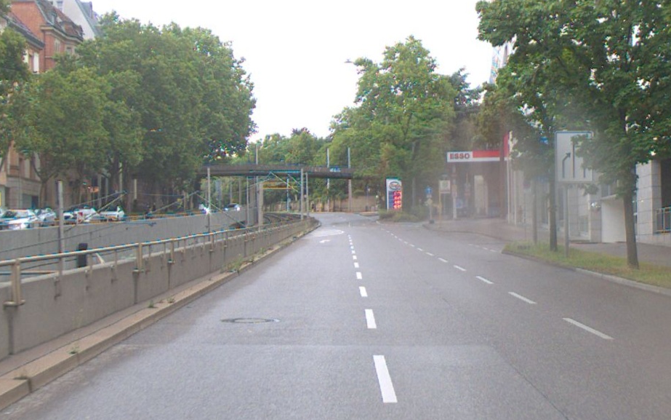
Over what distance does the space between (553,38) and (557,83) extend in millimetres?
3564

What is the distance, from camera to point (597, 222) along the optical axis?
196 feet

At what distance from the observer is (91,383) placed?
10.7 meters

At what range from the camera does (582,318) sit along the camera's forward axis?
17.6 m

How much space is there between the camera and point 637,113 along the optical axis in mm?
29693

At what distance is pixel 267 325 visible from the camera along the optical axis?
53.4 ft

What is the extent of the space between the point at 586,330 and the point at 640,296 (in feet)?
23.7

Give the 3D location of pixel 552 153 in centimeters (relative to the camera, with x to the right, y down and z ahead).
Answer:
(756, -188, 4051)

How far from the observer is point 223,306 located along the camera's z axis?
1955 cm

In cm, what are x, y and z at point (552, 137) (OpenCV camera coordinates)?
(774, -246, 4135)

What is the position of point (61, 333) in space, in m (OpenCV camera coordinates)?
(-3.05, 1.31, 13.31)

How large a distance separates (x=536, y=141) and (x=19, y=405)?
34.1 metres

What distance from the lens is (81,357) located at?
11840 millimetres

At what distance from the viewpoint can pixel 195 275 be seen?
970 inches

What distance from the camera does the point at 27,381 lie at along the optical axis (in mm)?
9936
